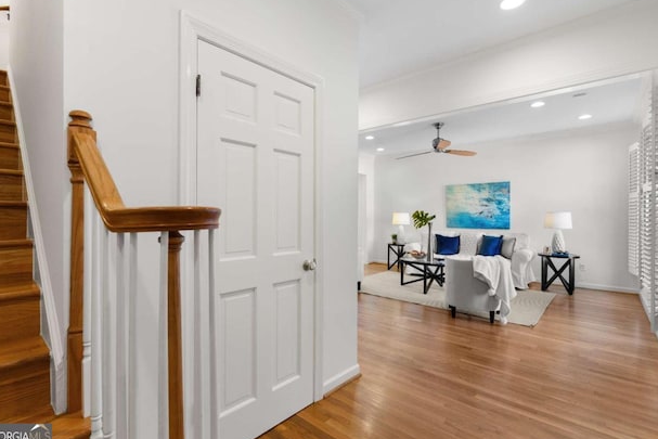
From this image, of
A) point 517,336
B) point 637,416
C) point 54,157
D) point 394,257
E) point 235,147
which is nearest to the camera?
point 54,157

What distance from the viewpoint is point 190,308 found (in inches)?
60.8

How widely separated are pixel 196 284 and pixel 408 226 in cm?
750

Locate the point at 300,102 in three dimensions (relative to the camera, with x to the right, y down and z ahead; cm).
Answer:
(-18, -74, 213)

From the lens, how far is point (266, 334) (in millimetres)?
1918

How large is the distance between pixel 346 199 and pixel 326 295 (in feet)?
2.27

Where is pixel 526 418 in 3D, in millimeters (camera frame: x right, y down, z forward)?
(1189, 1201, 2061)

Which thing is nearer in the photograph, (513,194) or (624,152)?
(624,152)

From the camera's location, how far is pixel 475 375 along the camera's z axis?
2600mm

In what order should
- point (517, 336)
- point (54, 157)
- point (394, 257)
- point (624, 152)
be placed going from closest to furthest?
point (54, 157), point (517, 336), point (624, 152), point (394, 257)

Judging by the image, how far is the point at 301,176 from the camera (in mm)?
2124

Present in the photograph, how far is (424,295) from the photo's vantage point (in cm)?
504

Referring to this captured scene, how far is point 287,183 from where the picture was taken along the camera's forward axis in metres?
2.05

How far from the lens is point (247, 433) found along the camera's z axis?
183 centimetres

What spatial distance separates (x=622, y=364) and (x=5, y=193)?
441cm

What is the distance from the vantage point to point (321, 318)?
225 centimetres

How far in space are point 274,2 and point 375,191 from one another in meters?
6.65

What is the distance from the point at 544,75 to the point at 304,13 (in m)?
2.05

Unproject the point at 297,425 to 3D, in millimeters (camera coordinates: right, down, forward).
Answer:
(-183, 1199, 1996)

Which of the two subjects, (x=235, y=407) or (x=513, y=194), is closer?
(x=235, y=407)

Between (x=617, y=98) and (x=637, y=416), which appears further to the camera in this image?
(x=617, y=98)

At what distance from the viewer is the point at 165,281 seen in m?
0.77

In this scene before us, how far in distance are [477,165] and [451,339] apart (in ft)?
14.6
